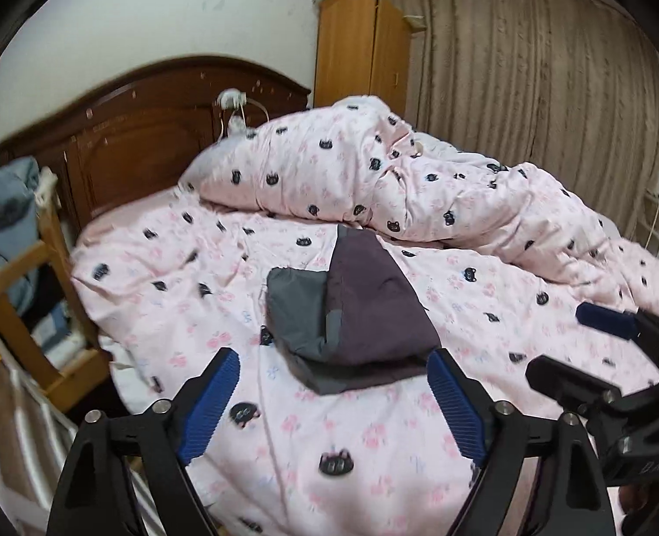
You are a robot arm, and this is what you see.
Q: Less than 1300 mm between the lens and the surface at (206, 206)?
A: yes
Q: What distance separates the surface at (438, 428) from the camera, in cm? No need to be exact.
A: 22 cm.
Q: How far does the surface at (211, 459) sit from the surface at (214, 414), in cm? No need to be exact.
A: I get 21 cm.
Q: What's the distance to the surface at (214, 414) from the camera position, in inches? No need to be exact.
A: Estimated at 3 in.
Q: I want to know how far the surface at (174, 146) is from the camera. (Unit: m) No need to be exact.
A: Roughly 0.90 m from the viewpoint.
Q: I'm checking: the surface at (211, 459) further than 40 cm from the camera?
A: no
